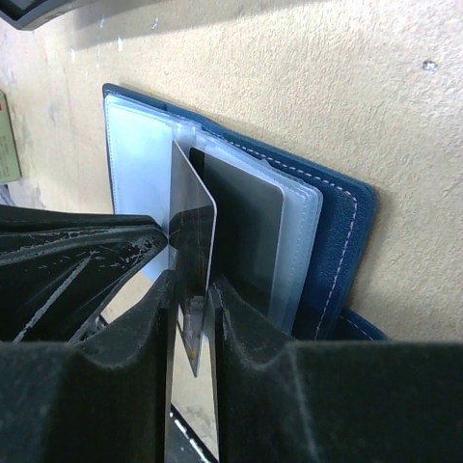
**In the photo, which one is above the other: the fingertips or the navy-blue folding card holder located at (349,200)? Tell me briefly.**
In the photo, the navy-blue folding card holder located at (349,200) is above the fingertips.

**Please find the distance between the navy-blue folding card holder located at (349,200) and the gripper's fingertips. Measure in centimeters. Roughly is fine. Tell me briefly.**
7 centimeters in a straight line.

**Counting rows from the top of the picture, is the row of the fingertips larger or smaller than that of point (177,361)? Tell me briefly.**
The row number is smaller for the fingertips.

